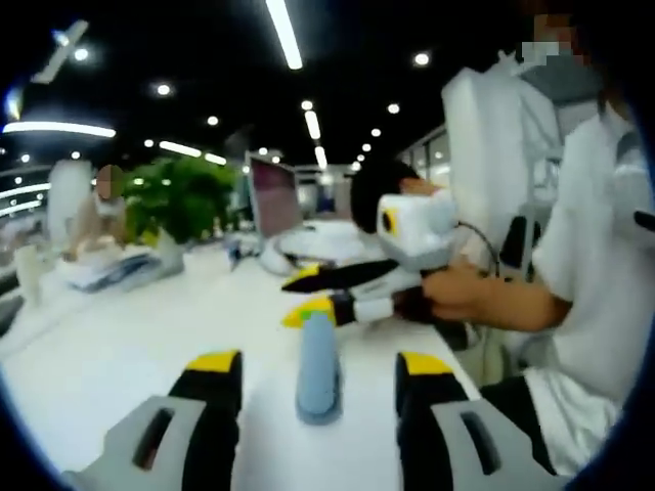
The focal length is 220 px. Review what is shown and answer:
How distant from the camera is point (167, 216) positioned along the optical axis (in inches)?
12.87

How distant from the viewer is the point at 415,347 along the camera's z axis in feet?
0.591

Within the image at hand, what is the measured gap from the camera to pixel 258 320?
0.234 metres

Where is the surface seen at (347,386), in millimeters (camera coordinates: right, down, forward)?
(14, 98, 140)

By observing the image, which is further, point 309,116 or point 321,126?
point 321,126

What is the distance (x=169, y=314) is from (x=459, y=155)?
3048 millimetres

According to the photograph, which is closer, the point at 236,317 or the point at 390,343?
the point at 390,343

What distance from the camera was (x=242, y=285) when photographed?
338 millimetres

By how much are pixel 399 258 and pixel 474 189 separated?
2.554 meters

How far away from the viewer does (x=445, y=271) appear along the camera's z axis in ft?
0.641

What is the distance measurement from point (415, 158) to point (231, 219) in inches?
236.77

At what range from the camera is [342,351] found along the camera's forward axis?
0.601ft

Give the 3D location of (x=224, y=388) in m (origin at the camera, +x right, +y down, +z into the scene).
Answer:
(-0.043, 0.055, 0.070)

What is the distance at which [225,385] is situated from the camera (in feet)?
0.238

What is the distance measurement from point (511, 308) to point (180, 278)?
1.728 feet

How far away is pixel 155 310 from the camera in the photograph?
229 mm

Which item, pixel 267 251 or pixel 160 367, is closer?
pixel 160 367
